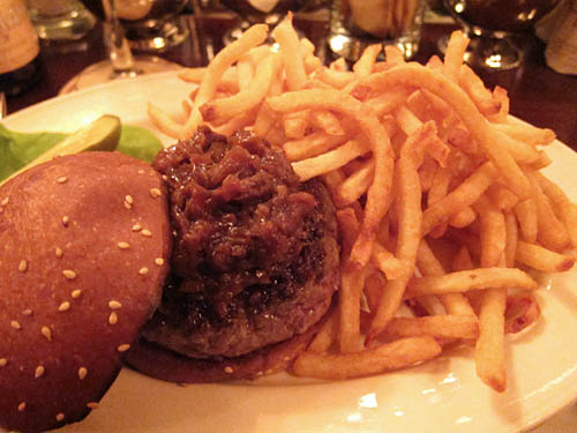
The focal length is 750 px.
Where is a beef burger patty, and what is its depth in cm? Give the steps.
Pixel: (242, 249)
Edge pixels: (235, 376), (247, 132)
Span in the image = √((247 − 235)² + (376 − 132)²) = 244 px
True span ≈ 10.2 cm
Depth = focal length × true span ÷ span in the image = 750 × 10.2 ÷ 244 = 31.4 cm
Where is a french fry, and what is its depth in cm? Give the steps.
Pixel: (404, 226)
Edge pixels: (369, 342), (425, 125)
Span in the image = √((425 − 369)² + (342 − 125)²) = 224 px
True span ≈ 9.6 cm
Depth = focal length × true span ÷ span in the image = 750 × 9.6 ÷ 224 = 32.1 cm
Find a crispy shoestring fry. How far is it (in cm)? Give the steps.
Pixel: (376, 147)
Edge pixels: (326, 91), (369, 258)
Span in the image = √((369 − 326)² + (258 − 91)²) = 172 px
True span ≈ 7.5 cm
Depth = focal length × true span ÷ span in the image = 750 × 7.5 ÷ 172 = 32.7 cm
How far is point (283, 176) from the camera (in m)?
0.319
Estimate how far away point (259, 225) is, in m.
0.303
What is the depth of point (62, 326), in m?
0.272
